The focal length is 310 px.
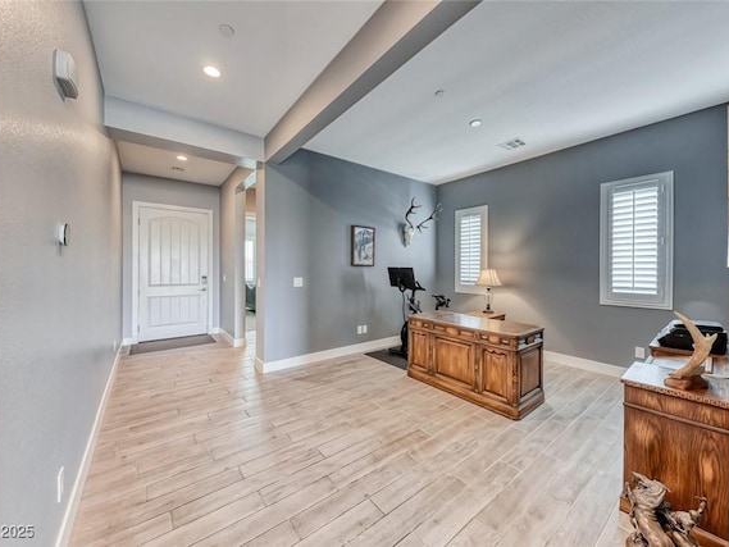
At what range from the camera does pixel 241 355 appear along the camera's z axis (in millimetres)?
4502

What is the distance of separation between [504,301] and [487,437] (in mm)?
2741

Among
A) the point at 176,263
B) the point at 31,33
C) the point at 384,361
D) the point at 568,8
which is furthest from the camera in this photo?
the point at 176,263

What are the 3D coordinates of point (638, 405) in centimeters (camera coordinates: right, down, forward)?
(139, 67, 154)

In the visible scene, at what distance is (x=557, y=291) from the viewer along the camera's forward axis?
405 centimetres

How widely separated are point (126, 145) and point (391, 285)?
3.81 metres

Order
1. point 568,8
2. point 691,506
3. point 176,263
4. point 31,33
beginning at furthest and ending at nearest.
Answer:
point 176,263 > point 568,8 > point 691,506 > point 31,33

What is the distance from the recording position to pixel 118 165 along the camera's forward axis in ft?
14.0

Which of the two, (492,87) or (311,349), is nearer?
(492,87)

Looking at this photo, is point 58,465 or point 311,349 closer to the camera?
point 58,465

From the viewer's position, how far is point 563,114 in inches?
121

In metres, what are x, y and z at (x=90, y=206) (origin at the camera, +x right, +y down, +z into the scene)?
(-1.92, -0.47, 2.23)

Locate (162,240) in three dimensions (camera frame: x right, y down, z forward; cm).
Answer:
(-336, -55, 527)

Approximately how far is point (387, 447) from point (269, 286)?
2331mm

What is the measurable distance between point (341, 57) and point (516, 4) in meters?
1.13

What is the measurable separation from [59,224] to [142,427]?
181 cm

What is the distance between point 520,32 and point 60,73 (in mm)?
2531

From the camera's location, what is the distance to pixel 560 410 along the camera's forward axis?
8.97ft

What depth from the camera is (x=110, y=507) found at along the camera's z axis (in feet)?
5.54

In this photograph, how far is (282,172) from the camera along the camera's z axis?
3.89 m

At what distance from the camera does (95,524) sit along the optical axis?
1580 mm

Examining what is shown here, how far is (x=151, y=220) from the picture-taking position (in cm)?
518

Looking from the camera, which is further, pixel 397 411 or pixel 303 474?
pixel 397 411
